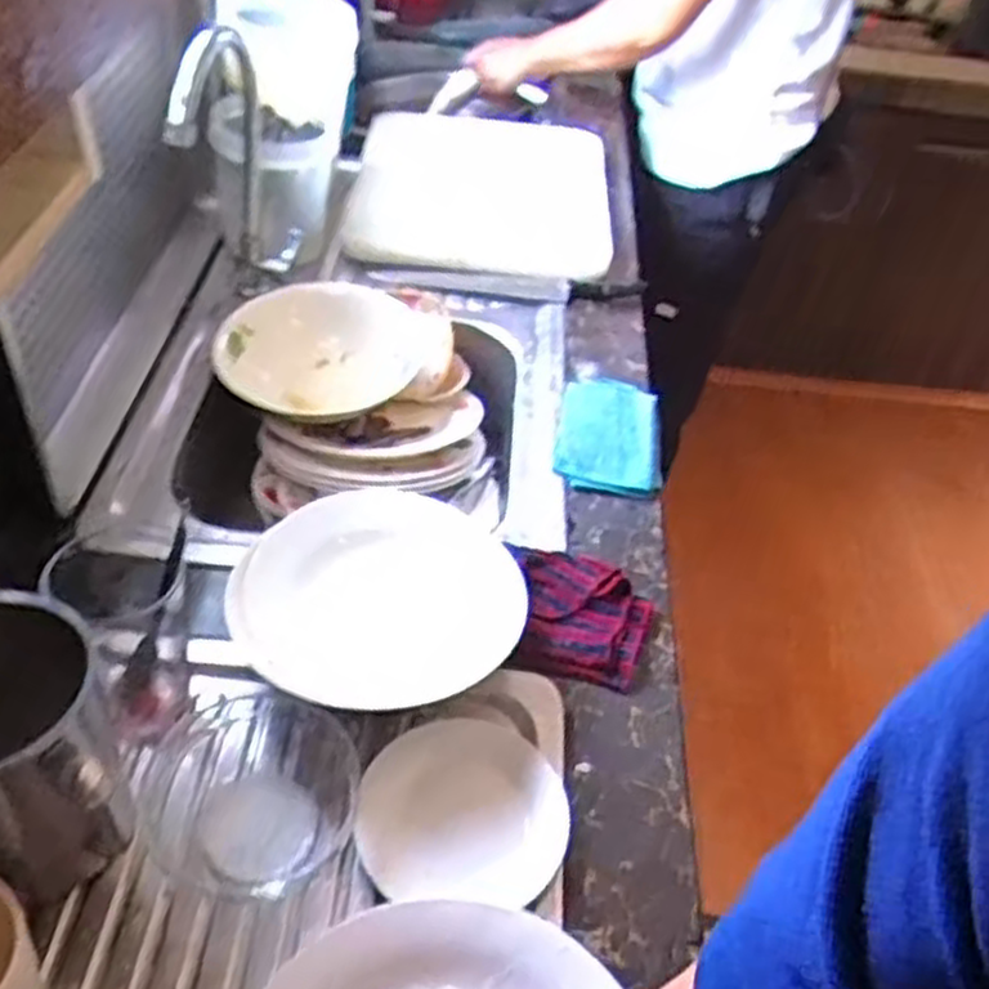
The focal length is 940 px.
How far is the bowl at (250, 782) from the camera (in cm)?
63.7
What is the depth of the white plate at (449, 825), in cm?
65.0
